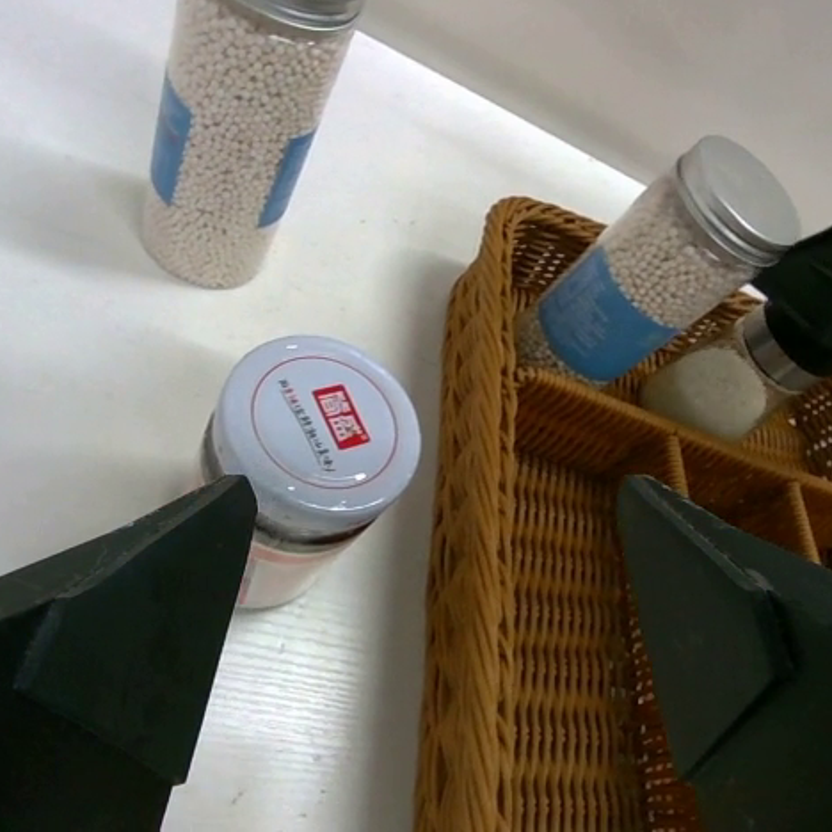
Does the grey-lidded jar seen at column 719, row 219 lie closer than 40 centimeters to the tips of the claw?
[a] No [b] Yes
[b] Yes
